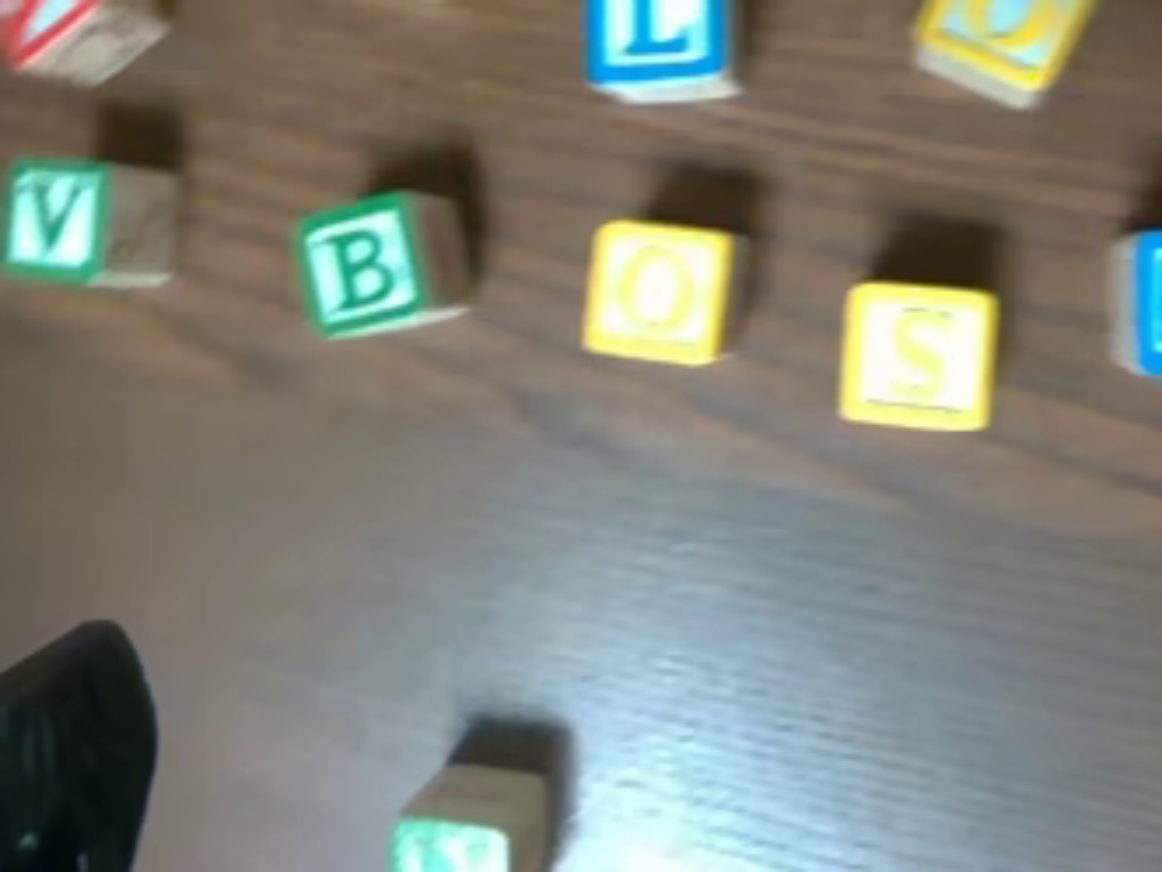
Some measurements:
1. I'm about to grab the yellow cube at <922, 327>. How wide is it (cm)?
3.1
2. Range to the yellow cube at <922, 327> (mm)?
246
